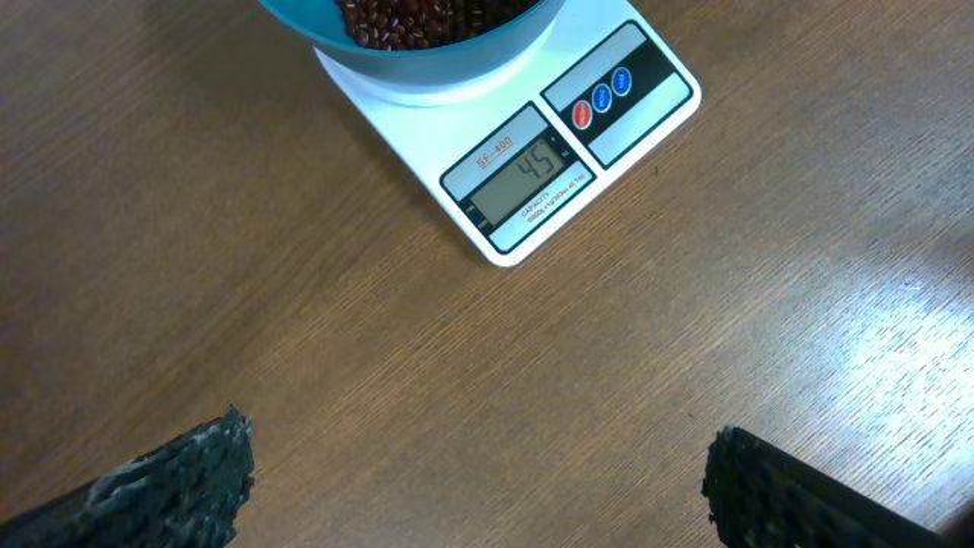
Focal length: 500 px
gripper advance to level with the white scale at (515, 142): 20.3 centimetres
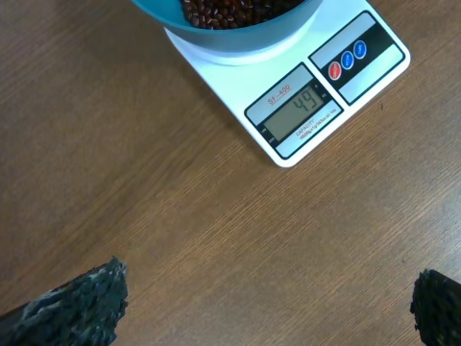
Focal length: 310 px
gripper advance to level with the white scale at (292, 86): 20.2 centimetres
